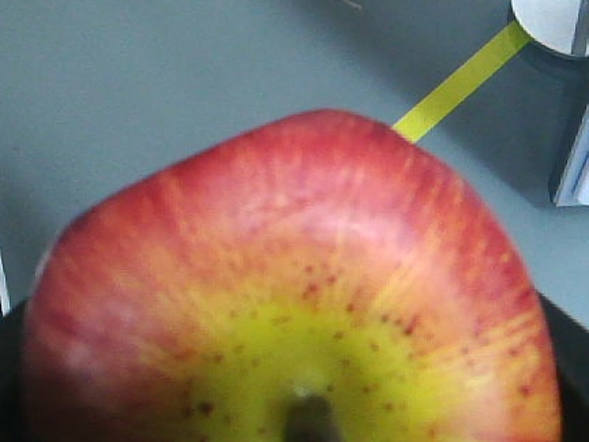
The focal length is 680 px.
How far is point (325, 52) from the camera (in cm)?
137.4
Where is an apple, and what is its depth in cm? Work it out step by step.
Pixel: (295, 295)
Edges: (32, 298), (536, 298)
Apparent span = 536 - 32 = 504 px
True span ≈ 6.4 cm
Depth = focal length · true span / apparent span = 680 · 6.4 / 504 = 8.6 cm
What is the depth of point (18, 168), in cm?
136.9
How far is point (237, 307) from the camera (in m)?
0.08
